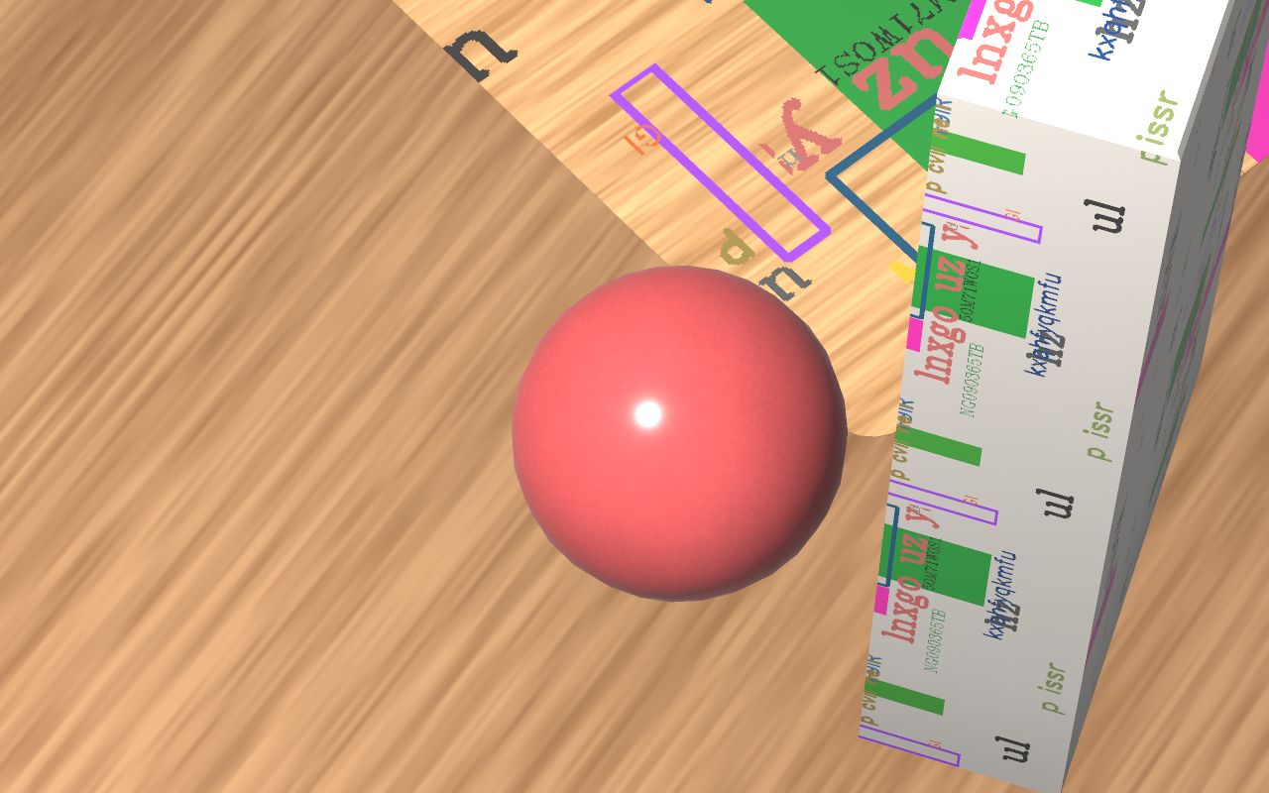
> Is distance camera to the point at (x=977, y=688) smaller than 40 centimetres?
No.
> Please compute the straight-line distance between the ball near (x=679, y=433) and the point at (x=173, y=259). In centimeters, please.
12.3 centimetres.
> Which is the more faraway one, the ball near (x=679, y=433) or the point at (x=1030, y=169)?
The ball near (x=679, y=433).
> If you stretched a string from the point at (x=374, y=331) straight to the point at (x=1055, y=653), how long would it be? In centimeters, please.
15.2 centimetres.
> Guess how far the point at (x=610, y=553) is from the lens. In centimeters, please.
91.7 centimetres.
